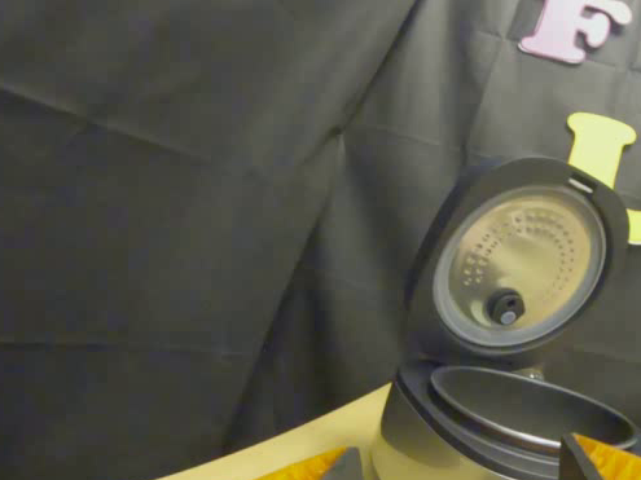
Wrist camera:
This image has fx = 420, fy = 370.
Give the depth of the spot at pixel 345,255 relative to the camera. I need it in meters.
0.948
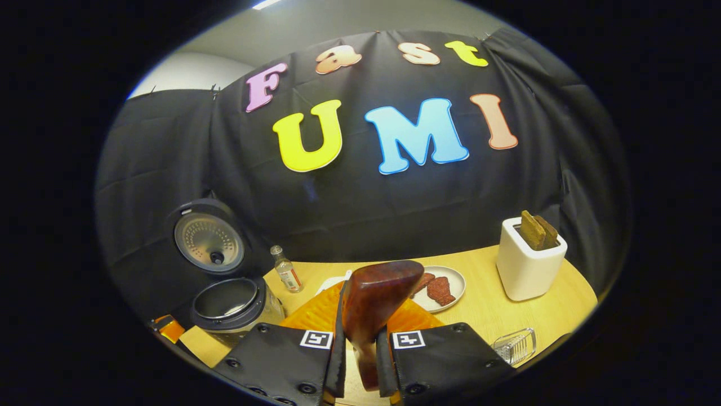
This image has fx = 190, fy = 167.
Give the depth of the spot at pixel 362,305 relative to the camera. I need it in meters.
0.063
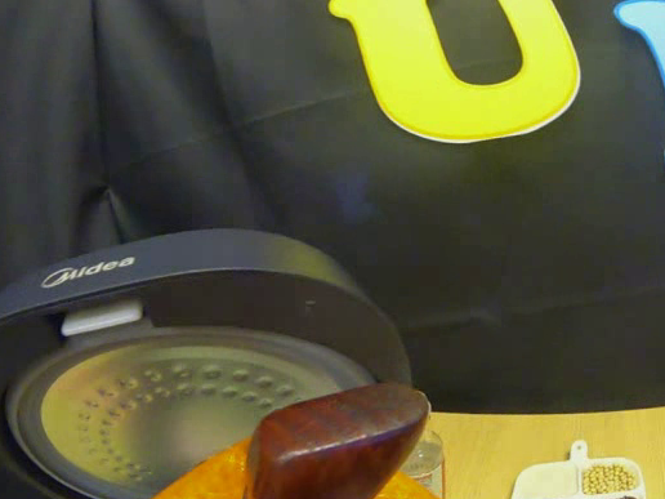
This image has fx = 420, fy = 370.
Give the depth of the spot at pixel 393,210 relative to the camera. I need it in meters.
0.551
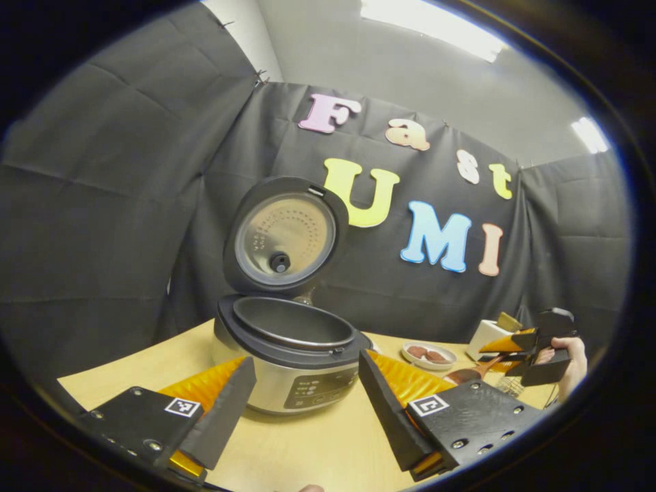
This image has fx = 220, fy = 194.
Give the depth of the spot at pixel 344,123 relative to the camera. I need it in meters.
1.006
